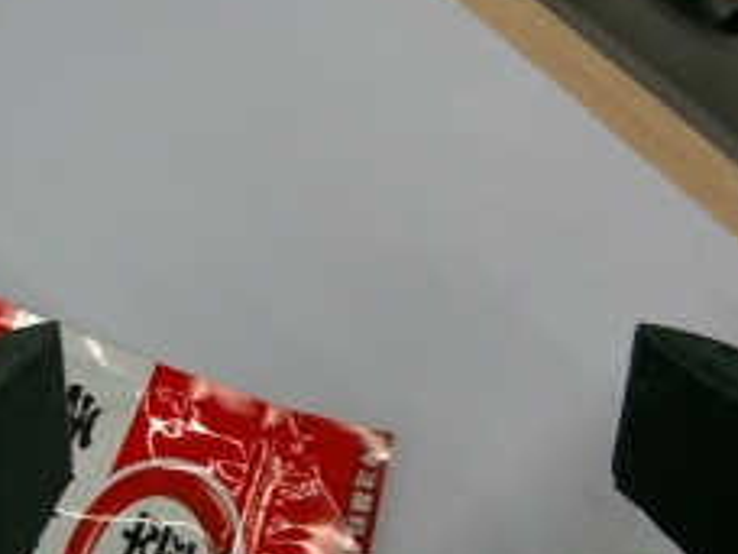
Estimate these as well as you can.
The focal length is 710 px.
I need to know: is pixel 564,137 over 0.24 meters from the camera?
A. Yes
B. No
A
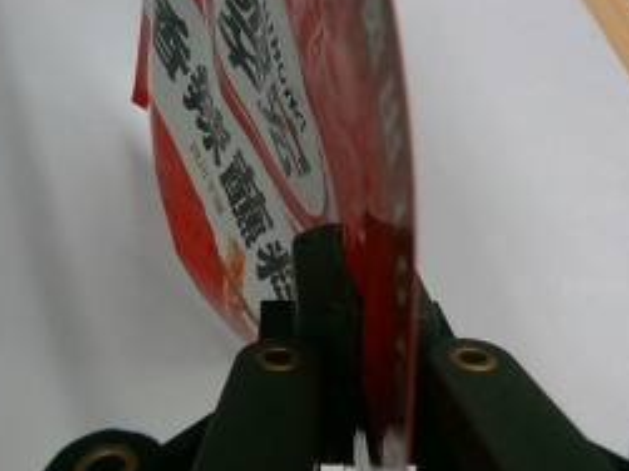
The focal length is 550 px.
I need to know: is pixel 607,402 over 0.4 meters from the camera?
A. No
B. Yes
A
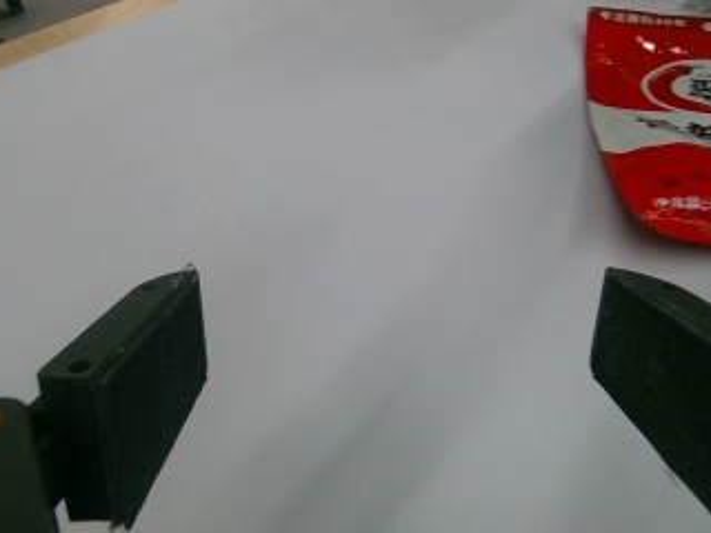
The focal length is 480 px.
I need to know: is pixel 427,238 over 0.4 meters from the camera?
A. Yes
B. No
B
